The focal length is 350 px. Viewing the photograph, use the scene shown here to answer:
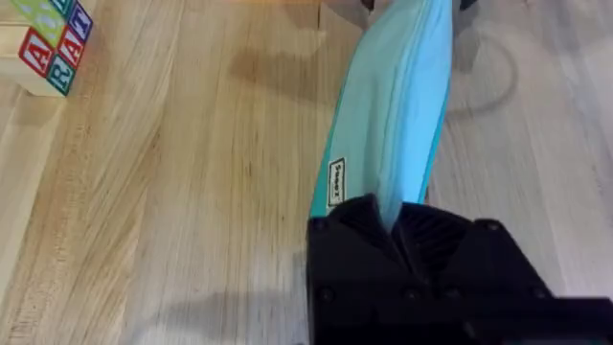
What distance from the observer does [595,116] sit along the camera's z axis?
0.303m

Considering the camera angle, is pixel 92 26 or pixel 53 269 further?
pixel 92 26

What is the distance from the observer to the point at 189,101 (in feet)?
1.032

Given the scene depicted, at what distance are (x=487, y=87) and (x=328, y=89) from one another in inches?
5.64

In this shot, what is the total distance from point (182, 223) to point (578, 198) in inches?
12.36

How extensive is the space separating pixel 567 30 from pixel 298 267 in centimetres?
34.1

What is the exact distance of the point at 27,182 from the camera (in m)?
0.289

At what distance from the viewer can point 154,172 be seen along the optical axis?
0.291 metres

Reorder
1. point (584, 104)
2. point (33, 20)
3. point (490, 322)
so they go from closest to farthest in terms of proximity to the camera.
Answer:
point (490, 322) → point (33, 20) → point (584, 104)

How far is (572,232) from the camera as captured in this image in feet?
0.878

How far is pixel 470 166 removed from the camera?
11.35 inches

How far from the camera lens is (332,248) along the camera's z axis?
124mm

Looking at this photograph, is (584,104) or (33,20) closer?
(33,20)

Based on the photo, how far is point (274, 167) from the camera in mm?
290

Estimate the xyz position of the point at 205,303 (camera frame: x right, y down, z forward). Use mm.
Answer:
(-71, 92, 253)

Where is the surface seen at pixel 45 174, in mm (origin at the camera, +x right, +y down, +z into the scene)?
(-215, -1, 292)

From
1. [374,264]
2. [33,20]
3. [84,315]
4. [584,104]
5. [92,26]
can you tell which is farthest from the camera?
[92,26]

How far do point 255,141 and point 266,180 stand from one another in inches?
1.48

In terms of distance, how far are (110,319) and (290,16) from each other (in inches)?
12.03

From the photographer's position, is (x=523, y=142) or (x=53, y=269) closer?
(x=53, y=269)

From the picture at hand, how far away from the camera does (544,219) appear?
0.271 metres

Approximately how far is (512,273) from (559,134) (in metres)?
0.254

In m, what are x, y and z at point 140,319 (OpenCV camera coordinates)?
(-0.117, 0.102, 0.250)
